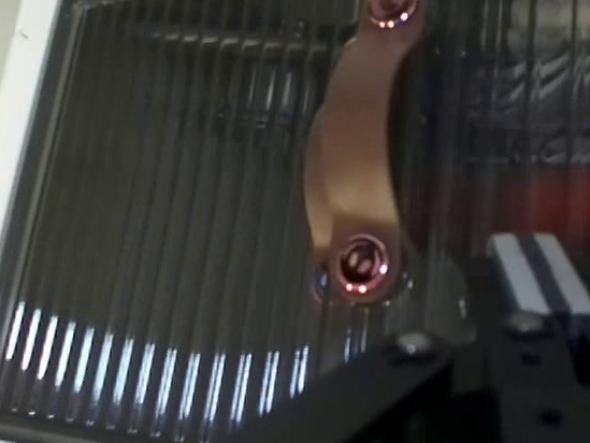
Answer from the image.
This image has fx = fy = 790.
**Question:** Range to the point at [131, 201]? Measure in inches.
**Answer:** 13.2 in

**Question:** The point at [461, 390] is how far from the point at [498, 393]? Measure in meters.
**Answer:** 0.014 m

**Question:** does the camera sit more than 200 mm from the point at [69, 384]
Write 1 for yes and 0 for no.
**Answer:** 1

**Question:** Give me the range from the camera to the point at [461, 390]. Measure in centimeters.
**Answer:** 11.9 cm

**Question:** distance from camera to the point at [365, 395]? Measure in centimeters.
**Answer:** 10.7 cm

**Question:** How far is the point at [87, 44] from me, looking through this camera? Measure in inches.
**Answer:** 15.0 in

